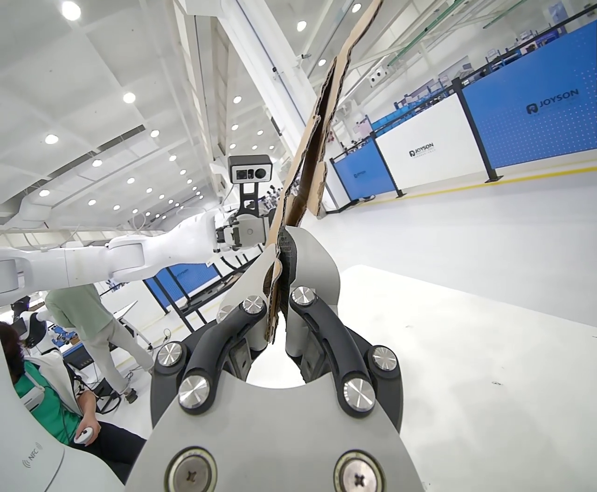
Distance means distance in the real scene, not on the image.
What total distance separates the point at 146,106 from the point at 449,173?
5099 mm

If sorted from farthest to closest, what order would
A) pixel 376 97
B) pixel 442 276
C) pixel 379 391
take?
pixel 376 97, pixel 442 276, pixel 379 391

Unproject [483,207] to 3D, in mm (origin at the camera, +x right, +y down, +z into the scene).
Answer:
(1892, -342, 1866)

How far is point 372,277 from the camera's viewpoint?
2.165 ft

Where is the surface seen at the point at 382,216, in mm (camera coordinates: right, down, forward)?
(1505, -397, 3154)

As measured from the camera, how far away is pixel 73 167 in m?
4.287

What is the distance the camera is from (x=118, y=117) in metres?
3.973

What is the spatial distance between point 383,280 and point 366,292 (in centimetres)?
6.2

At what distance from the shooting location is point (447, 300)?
0.433 metres

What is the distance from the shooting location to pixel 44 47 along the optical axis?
93.15 inches

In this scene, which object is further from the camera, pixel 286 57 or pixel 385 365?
pixel 286 57

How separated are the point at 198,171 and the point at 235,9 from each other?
4.165 meters

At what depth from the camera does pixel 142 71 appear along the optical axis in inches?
135.93

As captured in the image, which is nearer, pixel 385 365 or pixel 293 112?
pixel 385 365

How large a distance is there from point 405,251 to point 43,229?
7.014 m

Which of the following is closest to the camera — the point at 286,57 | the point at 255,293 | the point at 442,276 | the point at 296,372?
the point at 255,293

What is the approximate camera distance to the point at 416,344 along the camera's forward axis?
0.389 meters

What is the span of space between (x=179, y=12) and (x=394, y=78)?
3972 millimetres

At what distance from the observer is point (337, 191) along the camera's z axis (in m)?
4.558

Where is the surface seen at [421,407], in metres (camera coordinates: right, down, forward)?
(0.207, 0.231, 0.296)

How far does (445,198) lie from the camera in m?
2.451

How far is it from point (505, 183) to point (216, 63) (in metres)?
4.762

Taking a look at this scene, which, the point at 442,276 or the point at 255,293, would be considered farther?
the point at 442,276
